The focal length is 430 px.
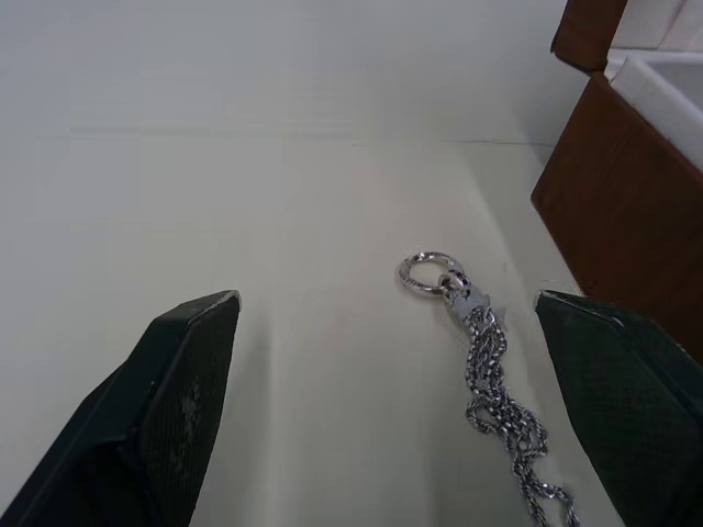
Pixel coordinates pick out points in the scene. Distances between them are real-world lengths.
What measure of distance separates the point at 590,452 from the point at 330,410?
60 millimetres

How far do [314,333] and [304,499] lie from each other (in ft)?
0.148

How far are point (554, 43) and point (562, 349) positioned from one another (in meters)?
0.122

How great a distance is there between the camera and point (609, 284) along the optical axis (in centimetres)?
13.3

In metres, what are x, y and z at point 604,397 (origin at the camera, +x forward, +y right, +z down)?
(0.074, 0.043, 0.023)

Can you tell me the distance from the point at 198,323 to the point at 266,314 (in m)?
0.056

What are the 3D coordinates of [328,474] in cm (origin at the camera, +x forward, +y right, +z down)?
(10.2, -0.5, 5.0)

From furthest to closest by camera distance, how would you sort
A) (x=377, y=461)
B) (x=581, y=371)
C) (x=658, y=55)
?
(x=658, y=55) > (x=377, y=461) > (x=581, y=371)

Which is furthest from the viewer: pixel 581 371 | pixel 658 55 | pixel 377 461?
pixel 658 55

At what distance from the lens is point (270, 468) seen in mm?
102

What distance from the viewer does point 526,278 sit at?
15.0cm

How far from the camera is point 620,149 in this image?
0.425ft

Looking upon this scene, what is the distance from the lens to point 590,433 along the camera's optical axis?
3.07 inches

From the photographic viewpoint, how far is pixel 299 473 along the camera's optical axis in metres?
0.101

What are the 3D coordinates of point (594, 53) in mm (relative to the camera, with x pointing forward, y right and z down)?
(140, 80, -69)

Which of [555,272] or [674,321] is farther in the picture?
[555,272]

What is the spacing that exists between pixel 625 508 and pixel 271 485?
0.071 metres

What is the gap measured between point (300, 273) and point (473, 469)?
0.077 metres

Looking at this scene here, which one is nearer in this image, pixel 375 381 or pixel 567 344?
pixel 567 344

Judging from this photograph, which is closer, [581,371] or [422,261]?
[581,371]

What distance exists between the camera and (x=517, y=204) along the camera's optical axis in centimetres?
17.7

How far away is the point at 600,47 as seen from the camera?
0.457 feet

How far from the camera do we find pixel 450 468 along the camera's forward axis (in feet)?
0.343
